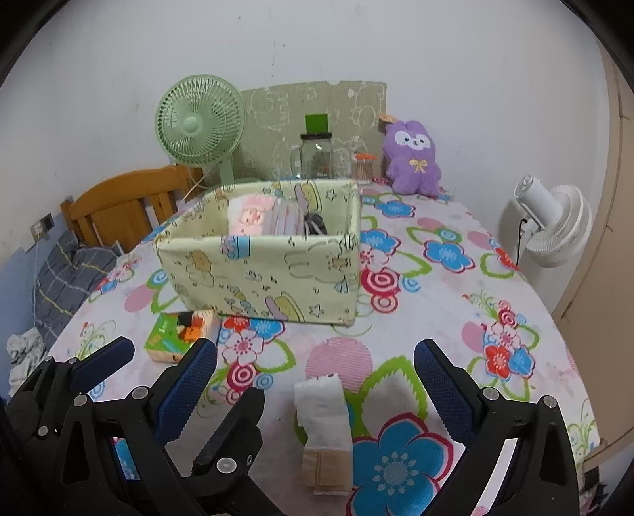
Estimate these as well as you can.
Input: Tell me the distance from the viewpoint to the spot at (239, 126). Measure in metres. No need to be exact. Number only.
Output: 0.42
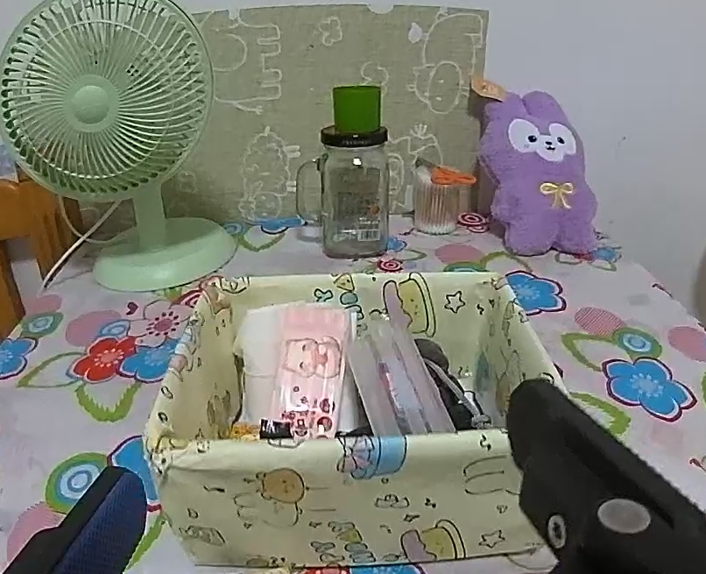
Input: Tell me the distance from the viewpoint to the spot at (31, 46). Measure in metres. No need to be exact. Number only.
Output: 0.39
